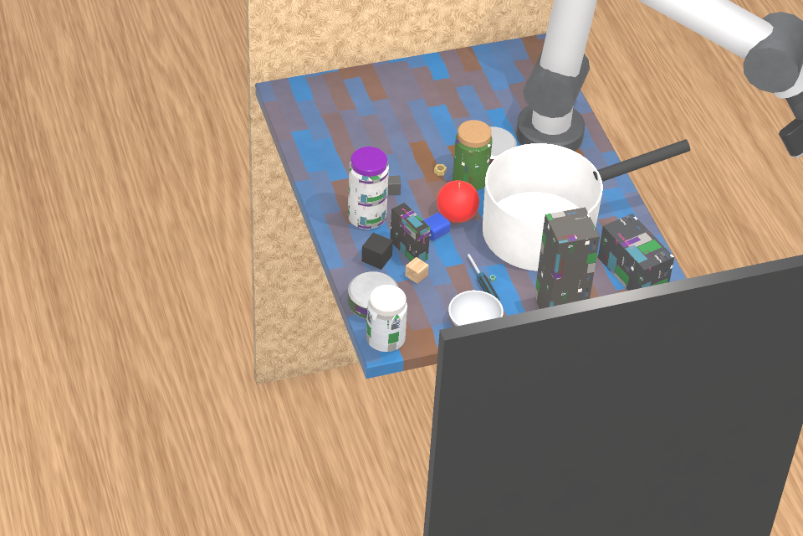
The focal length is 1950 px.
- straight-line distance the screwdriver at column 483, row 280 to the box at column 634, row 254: 0.26 m
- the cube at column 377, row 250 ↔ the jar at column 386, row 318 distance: 0.20 m
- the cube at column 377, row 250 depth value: 3.30 m
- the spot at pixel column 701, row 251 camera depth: 4.60 m
